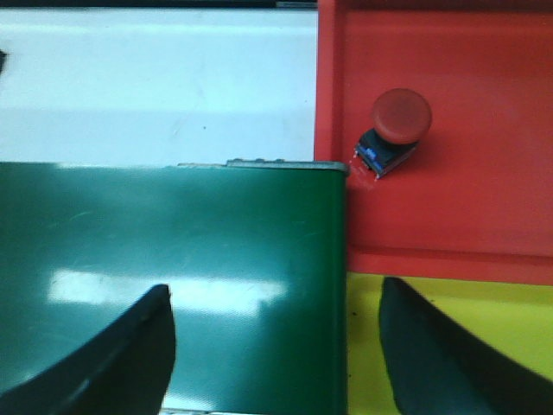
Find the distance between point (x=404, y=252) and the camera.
30.9 centimeters.
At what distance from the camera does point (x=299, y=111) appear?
36.4 centimeters.
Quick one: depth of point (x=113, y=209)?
27.7 centimeters.
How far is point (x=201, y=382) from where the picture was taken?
24.7 centimeters.
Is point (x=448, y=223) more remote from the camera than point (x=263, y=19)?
Nope.
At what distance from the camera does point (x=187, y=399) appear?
24.6 centimeters.
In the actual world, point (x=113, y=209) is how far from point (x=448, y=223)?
24.2 centimeters.
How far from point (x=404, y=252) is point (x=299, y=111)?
14.5 centimeters.
